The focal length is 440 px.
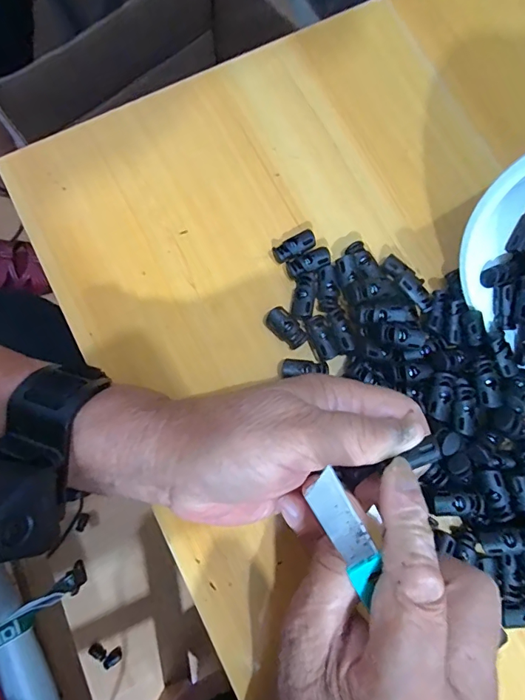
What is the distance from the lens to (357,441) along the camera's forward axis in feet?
0.604

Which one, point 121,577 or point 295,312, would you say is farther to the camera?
point 121,577

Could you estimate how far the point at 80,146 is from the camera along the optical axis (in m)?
0.294

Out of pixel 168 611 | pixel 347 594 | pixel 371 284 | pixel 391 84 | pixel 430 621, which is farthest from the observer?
pixel 168 611

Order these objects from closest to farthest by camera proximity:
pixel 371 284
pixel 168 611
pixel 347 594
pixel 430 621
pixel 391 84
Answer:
pixel 430 621 → pixel 347 594 → pixel 371 284 → pixel 391 84 → pixel 168 611

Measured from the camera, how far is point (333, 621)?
17.1 centimetres

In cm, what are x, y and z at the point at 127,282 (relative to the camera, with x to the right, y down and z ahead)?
(-8.5, -4.2, 27.5)

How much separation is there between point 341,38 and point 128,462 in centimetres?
31.7

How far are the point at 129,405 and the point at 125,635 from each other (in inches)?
25.80

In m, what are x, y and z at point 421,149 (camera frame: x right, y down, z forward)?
(0.108, -0.137, 0.299)

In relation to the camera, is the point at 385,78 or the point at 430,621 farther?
the point at 385,78

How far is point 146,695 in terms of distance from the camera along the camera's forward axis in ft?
2.210

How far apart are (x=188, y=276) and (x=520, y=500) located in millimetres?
227

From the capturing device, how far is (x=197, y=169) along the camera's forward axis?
29.0 centimetres

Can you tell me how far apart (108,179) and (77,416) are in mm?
173

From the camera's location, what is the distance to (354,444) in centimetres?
18.4

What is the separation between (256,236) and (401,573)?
206mm

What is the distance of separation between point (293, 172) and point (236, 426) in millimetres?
191

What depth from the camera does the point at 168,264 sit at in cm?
27.9

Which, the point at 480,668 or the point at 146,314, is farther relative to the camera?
the point at 146,314

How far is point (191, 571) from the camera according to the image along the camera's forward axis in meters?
0.243

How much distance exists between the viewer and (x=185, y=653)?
69.0 centimetres

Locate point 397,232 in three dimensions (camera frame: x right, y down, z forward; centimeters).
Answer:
(8.8, -7.6, 28.5)
